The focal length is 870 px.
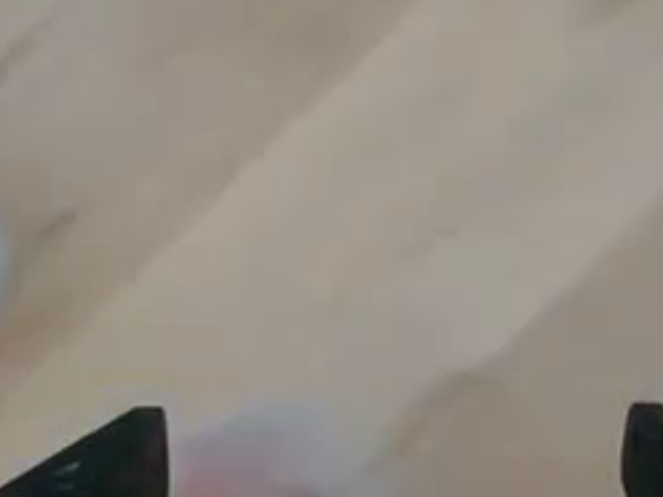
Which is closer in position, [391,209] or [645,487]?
[645,487]

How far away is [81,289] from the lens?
0.276 meters

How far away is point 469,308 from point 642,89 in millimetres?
82

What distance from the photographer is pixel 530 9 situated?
10.69 inches

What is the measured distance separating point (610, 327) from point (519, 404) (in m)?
0.033

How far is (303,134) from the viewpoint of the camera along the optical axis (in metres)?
0.275

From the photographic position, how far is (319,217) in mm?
267

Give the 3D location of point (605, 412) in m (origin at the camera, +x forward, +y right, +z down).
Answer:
(0.238, 0.076, 0.046)

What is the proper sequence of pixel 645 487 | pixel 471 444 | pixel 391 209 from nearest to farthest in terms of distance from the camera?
pixel 645 487 < pixel 471 444 < pixel 391 209

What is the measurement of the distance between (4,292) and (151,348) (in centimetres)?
5.3

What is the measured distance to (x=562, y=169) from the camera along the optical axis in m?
0.257

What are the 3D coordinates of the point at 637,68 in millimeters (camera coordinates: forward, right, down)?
(261, 90, -53)

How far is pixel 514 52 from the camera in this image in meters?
0.269

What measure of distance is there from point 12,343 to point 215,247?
0.073m

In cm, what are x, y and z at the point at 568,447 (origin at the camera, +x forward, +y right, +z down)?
(23.7, 6.5, 5.5)

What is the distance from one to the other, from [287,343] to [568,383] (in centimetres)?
8.2

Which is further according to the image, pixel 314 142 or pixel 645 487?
pixel 314 142

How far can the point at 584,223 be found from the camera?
252 mm

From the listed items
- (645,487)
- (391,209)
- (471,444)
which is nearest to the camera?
(645,487)

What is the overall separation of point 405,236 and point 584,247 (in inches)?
2.04

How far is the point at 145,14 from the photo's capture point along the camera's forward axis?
29.7 centimetres

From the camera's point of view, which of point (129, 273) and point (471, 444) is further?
point (129, 273)

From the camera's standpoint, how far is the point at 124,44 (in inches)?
11.63
